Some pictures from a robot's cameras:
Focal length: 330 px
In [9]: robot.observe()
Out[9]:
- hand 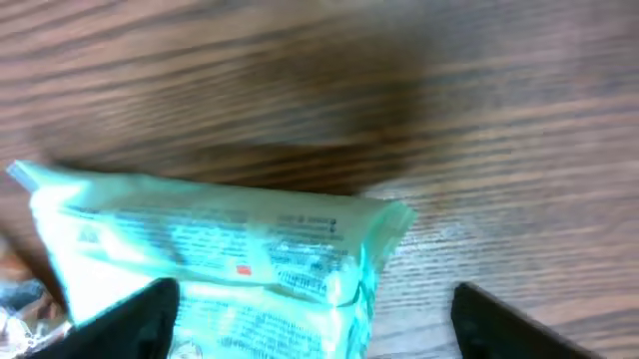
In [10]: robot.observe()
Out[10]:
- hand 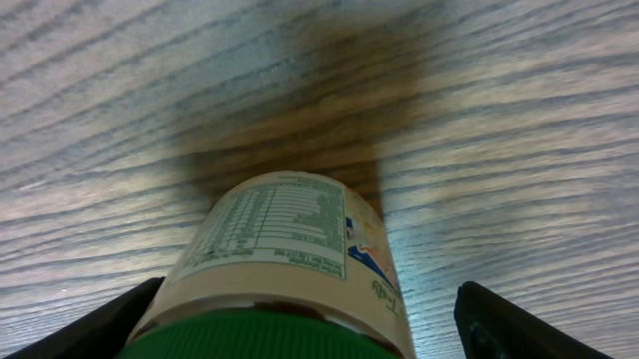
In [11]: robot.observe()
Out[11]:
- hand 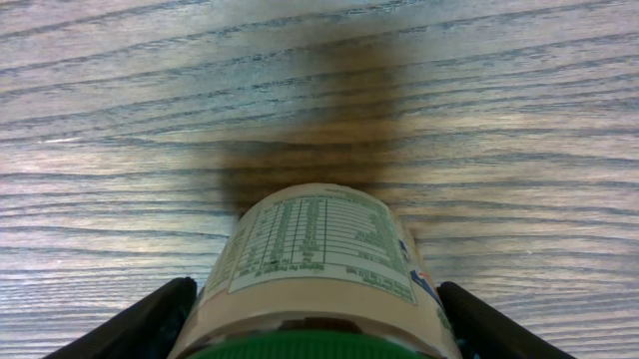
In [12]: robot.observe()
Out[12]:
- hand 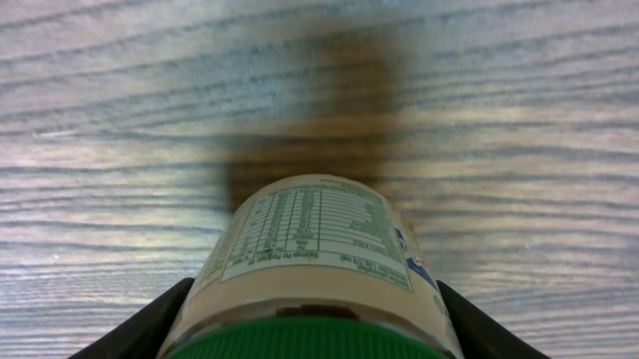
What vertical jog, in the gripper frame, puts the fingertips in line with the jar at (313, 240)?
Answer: up by 28 mm
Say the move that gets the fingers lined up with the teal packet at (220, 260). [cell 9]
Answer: left by 29 mm, up by 7 mm
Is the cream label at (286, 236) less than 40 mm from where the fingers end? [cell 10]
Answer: yes
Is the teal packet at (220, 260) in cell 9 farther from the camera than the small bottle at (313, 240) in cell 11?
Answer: yes
